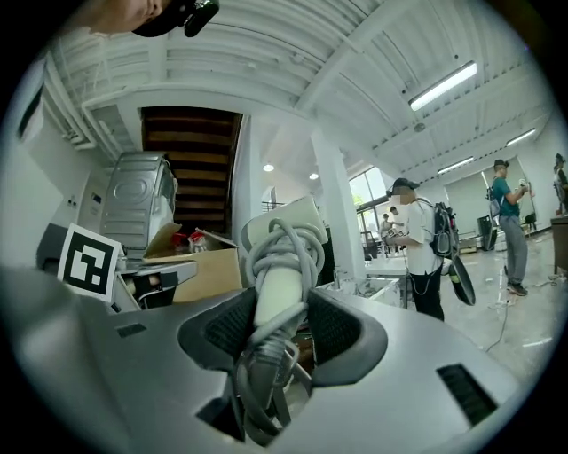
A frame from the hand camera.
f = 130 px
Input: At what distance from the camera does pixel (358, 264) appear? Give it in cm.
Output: That's 116.8cm.
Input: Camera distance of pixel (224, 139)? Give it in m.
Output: Its depth is about 1.595m.
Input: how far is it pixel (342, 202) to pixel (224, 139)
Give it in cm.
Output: Roughly 174.1cm.
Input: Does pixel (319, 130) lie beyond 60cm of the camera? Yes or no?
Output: Yes.
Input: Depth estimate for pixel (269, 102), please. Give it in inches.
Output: It's about 46.9in away.
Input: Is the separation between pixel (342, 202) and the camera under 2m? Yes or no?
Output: Yes.
